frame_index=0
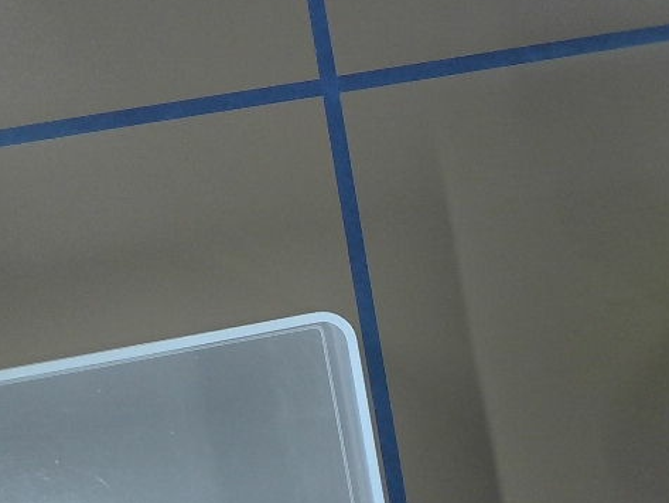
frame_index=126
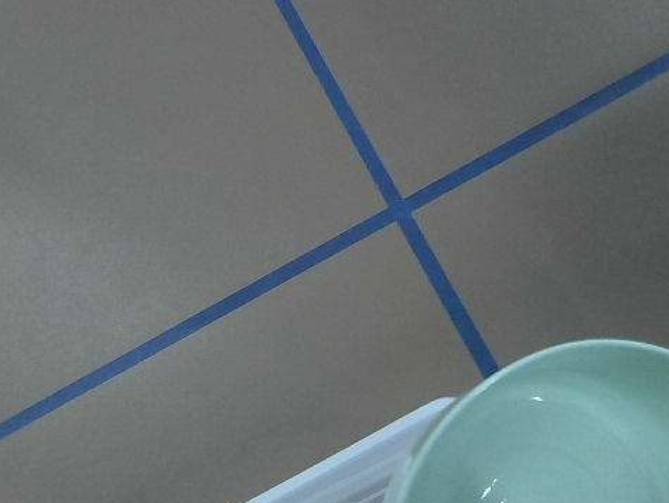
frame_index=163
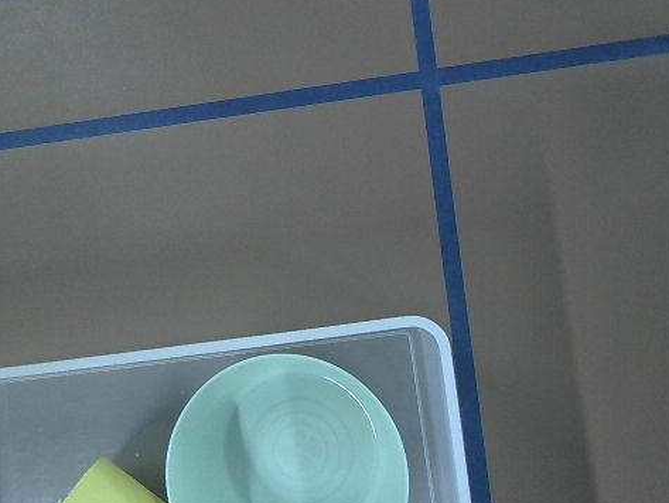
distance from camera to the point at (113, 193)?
About 0.380 meters
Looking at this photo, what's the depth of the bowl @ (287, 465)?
About 0.354 meters
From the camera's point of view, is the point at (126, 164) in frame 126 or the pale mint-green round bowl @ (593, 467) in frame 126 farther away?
The point at (126, 164) in frame 126
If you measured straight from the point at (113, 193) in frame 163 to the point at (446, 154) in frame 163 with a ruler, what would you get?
About 0.190 meters
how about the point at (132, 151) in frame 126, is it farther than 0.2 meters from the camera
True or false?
True
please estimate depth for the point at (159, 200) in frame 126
About 0.442 meters
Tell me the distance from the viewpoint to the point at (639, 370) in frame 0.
About 0.385 meters
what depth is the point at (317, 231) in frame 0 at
About 0.381 meters
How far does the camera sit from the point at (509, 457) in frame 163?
About 0.352 meters
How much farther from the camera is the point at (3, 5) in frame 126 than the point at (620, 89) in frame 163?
0.189 meters
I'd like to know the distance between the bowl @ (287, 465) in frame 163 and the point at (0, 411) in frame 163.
About 0.173 meters
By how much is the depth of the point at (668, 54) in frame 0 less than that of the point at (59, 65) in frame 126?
0.116 meters
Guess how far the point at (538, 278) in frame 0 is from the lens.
About 0.384 meters
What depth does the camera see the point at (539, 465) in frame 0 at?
About 0.384 meters
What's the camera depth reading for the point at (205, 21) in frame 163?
About 0.376 meters
